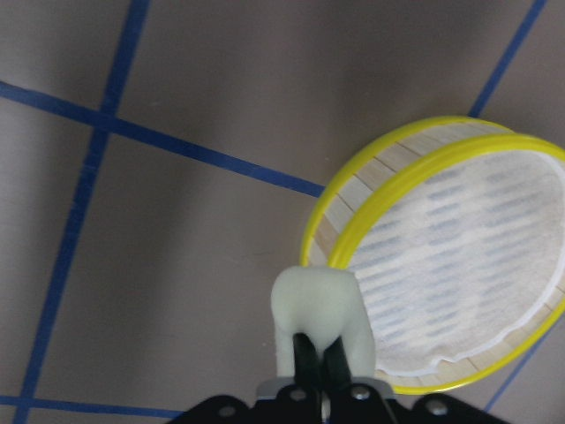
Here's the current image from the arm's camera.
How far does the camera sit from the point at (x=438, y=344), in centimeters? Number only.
33.9
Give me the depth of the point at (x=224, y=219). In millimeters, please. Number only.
298
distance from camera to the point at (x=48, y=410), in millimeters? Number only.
334
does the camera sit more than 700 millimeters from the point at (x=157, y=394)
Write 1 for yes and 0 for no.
0
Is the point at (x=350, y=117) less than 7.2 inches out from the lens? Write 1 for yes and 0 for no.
0
